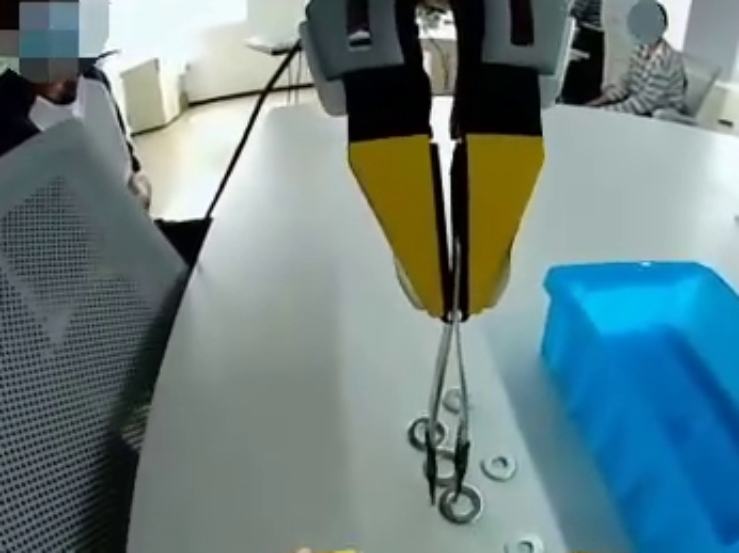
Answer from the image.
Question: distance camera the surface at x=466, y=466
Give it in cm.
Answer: 18.4 cm.

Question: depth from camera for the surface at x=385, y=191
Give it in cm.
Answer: 11.1 cm.

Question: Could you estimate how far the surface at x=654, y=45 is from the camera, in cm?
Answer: 174.3 cm.

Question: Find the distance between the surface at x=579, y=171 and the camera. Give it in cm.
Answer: 47.8 cm.

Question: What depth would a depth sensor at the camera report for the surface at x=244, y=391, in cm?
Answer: 23.2 cm.

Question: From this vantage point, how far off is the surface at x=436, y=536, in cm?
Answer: 15.9 cm.

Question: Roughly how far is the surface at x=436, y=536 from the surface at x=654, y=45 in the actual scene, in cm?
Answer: 246.1 cm.

